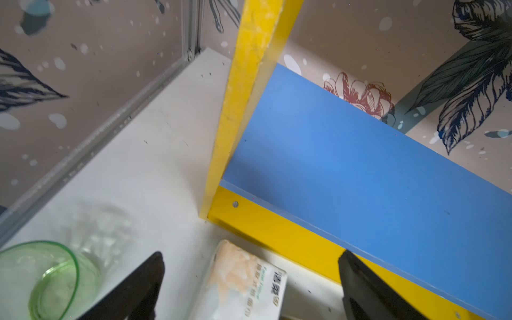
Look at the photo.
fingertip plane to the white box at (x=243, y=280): 0.058 m
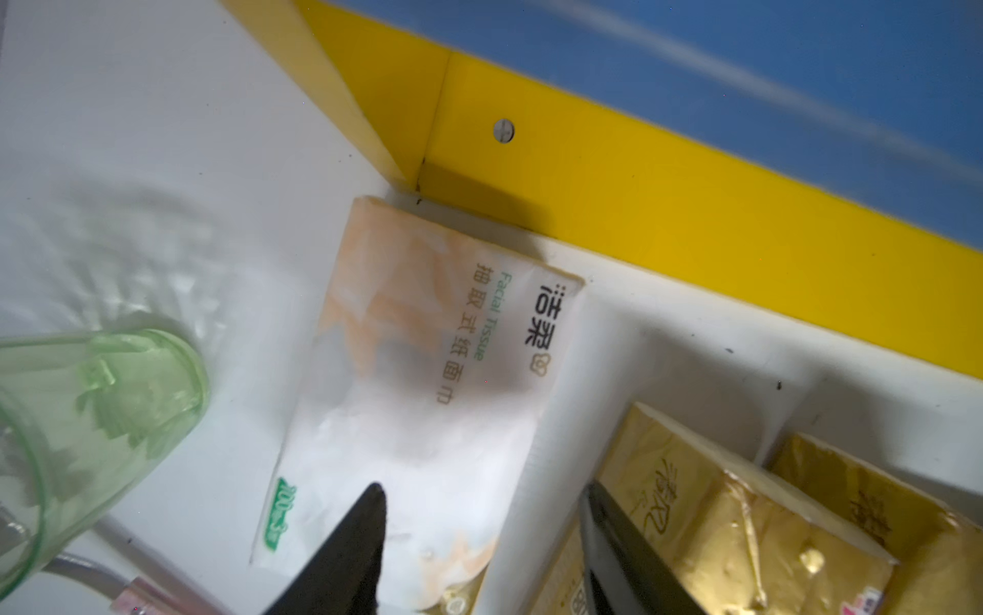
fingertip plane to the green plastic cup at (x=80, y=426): 0.016 m
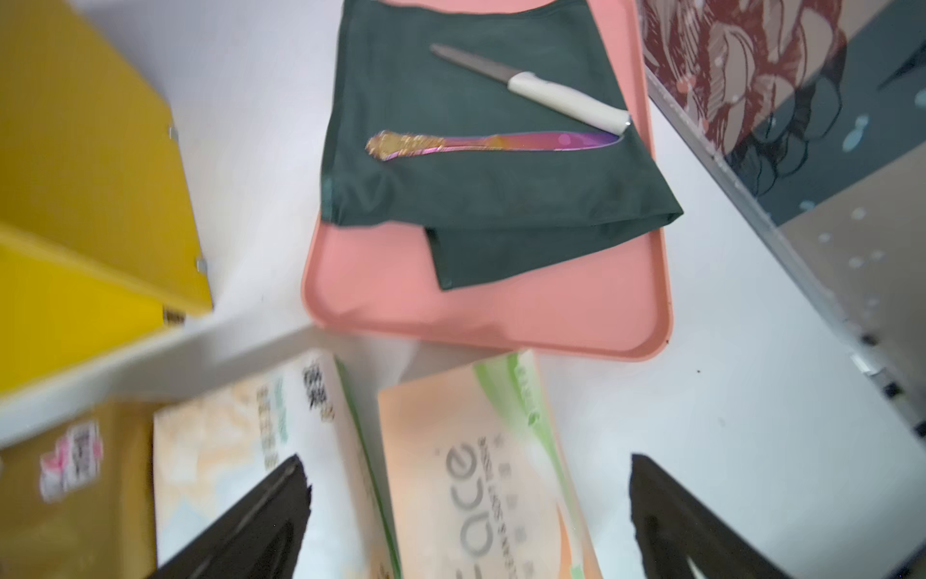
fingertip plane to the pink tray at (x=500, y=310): 0.146 m
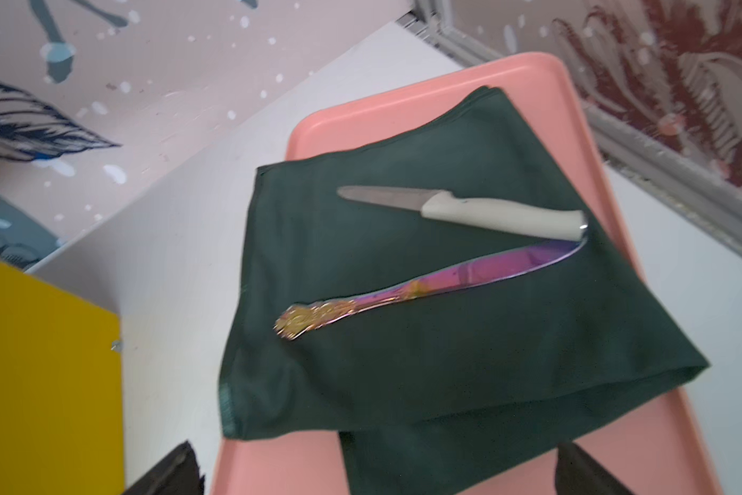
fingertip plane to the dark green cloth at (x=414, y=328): 0.131 m
